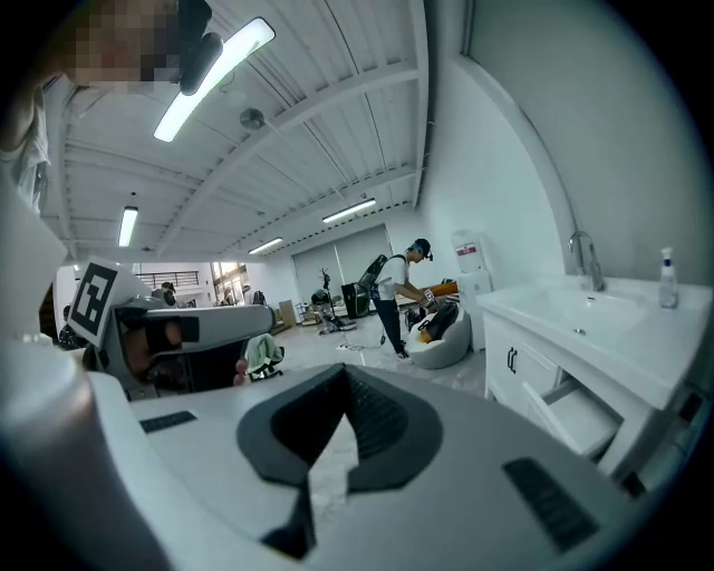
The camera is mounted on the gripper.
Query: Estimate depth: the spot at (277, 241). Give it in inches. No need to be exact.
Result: 151
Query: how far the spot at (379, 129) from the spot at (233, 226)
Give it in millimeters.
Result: 3303
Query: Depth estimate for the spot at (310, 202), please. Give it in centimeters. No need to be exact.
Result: 325
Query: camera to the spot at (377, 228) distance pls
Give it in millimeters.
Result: 4126
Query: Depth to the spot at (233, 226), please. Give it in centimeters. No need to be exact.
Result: 312
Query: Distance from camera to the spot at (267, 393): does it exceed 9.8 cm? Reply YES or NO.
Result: NO
